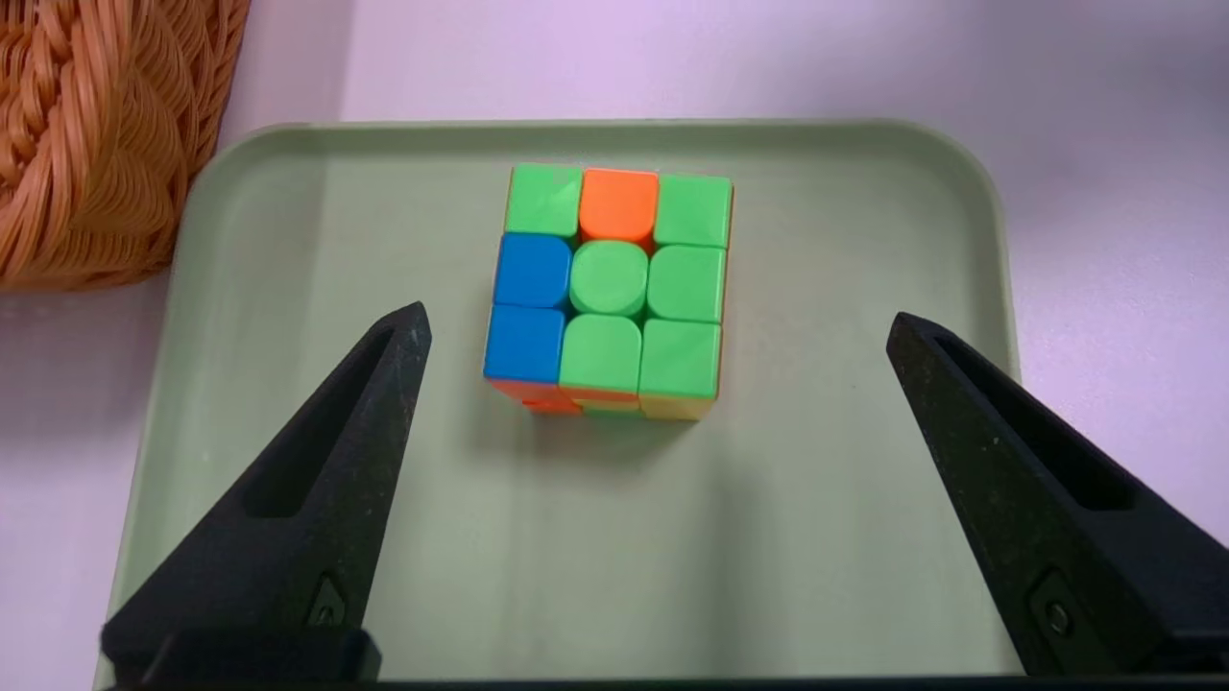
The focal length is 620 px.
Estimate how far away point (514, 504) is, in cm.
19.2
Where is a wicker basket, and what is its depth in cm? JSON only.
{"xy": [117, 65], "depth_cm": 14.0}
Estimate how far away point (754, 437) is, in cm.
19.2
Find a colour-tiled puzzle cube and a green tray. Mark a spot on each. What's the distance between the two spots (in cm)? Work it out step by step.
Colour-tiled puzzle cube: pixel (603, 337), depth ~ 14.4 cm
Green tray: pixel (732, 545), depth ~ 18.5 cm
Difference in the image plane ~ 7.2 cm
Depth difference = 18.5 - 14.4 = 4.1 cm
Straight-line distance = sqrt(difference in the image plane**2 + depth difference**2) = sqrt(7.2**2 + 4.1**2) = 8.3 cm
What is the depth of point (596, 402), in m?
0.163
